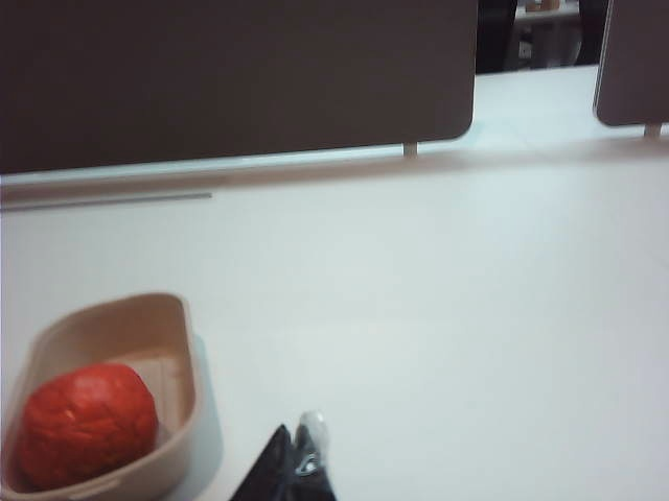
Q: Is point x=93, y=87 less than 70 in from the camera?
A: yes
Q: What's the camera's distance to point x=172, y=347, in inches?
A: The camera is 15.6 in from point x=172, y=347.
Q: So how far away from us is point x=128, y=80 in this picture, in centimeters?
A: Point x=128, y=80 sits about 76.6 cm away.
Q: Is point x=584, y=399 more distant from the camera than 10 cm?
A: yes
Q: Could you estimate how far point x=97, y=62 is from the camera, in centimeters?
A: Roughly 75.2 cm.
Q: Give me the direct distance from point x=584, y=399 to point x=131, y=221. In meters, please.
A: I'd say 0.592 m.
